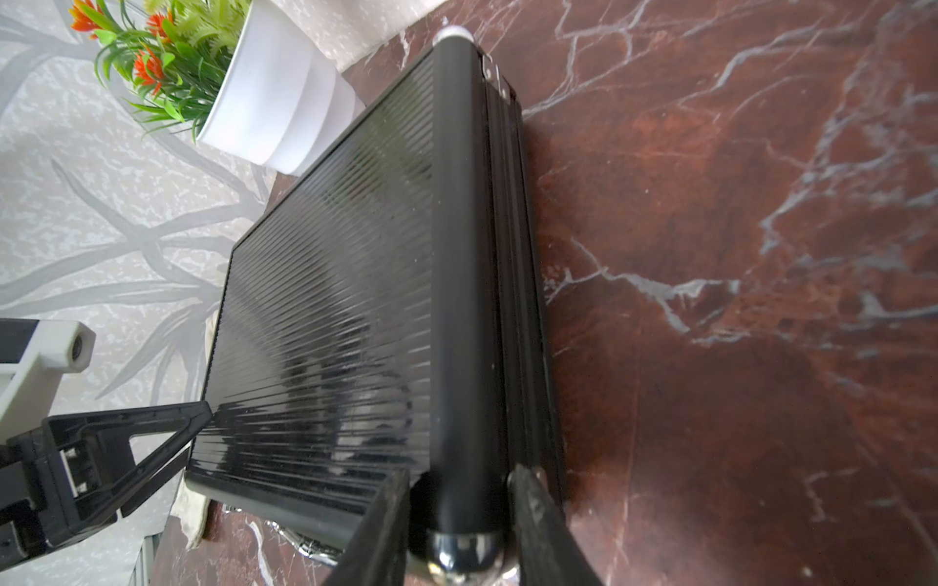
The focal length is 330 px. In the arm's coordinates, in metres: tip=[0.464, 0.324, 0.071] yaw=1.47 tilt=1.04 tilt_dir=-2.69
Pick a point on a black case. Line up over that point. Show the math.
Black case: pixel (379, 365)
Spot straight below the gripper: (460, 482)
Error right in the picture ~ -0.035 m
Error up in the picture ~ 0.035 m
Picture right, in the arm's axes = (cos(yaw), sin(yaw)) = (cos(1.47), sin(1.47)) = (0.101, 0.995)
Picture up, in the arm's axes = (-sin(yaw), cos(yaw)) = (-0.995, 0.101)
Move = error right * picture right + error up * picture up = -0.035 * (0.101, 0.995) + 0.035 * (-0.995, 0.101) = (-0.038, -0.031) m
New position = tip + move = (0.464, 0.324) + (-0.038, -0.031) = (0.426, 0.293) m
Length of the move = sqrt((-0.038)**2 + (-0.031)**2) = 0.049 m
Lined up to begin with (within 0.02 m)? 0.049 >= 0.02, so no
